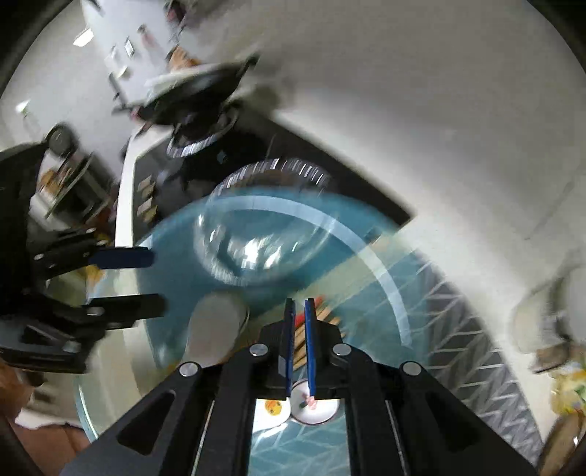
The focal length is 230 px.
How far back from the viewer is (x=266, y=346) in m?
0.080

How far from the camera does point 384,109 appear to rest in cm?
29.7

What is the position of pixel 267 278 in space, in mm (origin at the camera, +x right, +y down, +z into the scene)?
(-38, 33, 263)

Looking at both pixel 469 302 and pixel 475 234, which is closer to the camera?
pixel 469 302

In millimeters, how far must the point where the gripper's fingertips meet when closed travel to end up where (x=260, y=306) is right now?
130

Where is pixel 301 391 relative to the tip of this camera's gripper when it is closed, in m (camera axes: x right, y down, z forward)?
(0.001, 0.096, 0.051)

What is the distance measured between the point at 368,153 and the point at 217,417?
421mm

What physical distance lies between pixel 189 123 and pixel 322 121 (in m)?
0.332

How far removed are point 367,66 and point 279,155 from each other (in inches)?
9.16

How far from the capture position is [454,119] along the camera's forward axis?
0.202 meters

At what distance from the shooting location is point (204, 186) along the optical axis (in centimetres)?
39.2

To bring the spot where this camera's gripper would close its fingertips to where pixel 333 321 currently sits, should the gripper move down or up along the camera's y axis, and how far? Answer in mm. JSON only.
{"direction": "down", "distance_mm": 38}

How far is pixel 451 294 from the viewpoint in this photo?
0.212 m

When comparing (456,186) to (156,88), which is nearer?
(456,186)

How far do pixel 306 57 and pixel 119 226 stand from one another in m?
0.567

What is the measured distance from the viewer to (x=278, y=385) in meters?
0.065

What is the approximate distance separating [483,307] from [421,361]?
0.113 m

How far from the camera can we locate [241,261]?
26.3 cm

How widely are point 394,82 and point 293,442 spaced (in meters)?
0.475

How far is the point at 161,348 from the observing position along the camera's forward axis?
23.6 cm

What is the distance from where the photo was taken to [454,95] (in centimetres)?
17.7

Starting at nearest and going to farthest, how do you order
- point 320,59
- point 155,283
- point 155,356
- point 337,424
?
point 337,424, point 155,283, point 155,356, point 320,59

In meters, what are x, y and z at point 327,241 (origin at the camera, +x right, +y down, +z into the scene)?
(0.034, -0.010, 0.272)

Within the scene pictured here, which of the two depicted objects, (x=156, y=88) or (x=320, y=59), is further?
(x=156, y=88)

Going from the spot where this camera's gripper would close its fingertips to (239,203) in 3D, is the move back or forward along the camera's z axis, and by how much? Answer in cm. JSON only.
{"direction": "forward", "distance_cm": 5.0}

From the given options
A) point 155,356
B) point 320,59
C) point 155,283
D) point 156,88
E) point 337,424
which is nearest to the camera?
point 337,424

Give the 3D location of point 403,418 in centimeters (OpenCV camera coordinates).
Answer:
(3.3, 5.4, 5.1)
